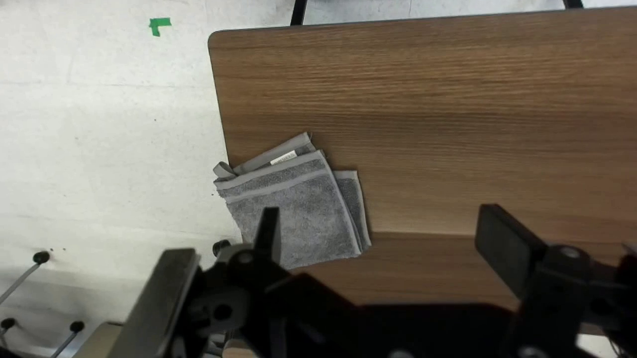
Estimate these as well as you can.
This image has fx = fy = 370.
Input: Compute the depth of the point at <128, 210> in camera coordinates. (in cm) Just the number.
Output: 140.4
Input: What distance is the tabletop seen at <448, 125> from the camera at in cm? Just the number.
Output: 42.7
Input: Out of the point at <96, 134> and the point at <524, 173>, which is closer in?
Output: point at <524, 173>
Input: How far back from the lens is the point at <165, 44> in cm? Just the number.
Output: 110.3
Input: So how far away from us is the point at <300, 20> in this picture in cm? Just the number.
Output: 91.1
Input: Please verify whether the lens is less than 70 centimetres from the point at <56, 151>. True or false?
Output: False
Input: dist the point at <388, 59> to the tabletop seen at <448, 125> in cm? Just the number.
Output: 10.3
